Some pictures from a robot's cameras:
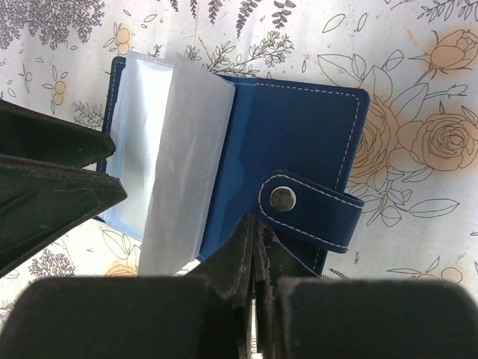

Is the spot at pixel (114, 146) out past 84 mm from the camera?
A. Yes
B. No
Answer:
A.
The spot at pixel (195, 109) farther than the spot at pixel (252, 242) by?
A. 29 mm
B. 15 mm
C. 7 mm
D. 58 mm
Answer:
A.
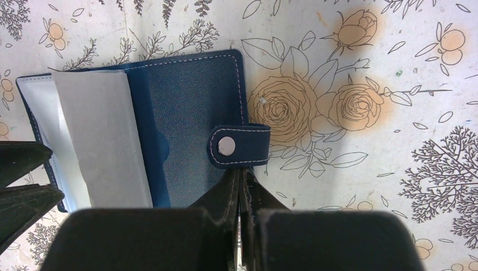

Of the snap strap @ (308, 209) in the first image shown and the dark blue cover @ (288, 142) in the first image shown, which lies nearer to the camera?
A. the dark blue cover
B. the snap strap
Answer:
B.
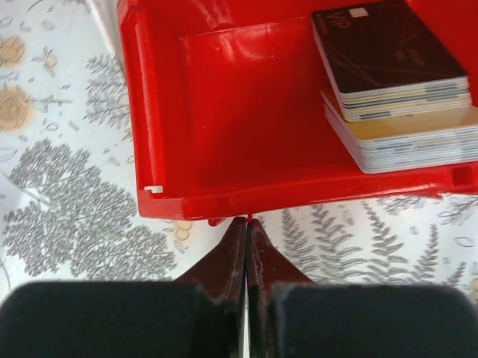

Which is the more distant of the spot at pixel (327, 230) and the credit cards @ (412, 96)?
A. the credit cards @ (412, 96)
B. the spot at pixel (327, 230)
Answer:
B.
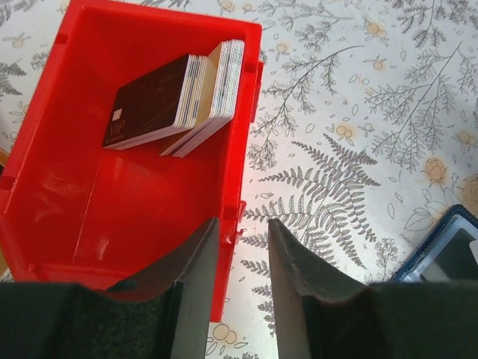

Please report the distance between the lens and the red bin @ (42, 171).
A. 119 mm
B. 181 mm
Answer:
B.
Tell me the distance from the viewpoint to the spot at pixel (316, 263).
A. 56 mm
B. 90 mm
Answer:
B.
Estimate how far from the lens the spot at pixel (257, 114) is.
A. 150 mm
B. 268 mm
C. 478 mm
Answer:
B.
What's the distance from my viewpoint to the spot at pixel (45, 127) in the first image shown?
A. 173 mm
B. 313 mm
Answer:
A.
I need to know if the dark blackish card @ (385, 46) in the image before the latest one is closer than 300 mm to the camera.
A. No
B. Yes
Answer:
B.
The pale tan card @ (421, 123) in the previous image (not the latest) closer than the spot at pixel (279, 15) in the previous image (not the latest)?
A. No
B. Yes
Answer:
B.
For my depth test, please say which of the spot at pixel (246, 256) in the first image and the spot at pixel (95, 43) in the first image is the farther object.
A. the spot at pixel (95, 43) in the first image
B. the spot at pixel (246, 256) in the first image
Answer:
A.
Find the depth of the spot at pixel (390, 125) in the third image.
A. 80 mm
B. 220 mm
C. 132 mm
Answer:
C.
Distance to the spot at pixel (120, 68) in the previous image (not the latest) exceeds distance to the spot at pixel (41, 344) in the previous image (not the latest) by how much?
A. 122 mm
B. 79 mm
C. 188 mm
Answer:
C.
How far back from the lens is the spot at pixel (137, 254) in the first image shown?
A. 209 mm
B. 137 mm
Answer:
A.
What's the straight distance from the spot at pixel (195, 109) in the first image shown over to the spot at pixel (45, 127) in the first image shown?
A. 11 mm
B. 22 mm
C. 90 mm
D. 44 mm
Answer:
C.
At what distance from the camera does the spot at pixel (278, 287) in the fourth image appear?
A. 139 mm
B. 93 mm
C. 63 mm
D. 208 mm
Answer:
B.
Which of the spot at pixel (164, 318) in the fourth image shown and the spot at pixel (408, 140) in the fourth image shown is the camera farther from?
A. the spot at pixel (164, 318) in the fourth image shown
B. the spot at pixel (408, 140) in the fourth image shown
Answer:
B.
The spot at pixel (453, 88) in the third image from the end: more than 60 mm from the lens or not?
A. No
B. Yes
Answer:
B.
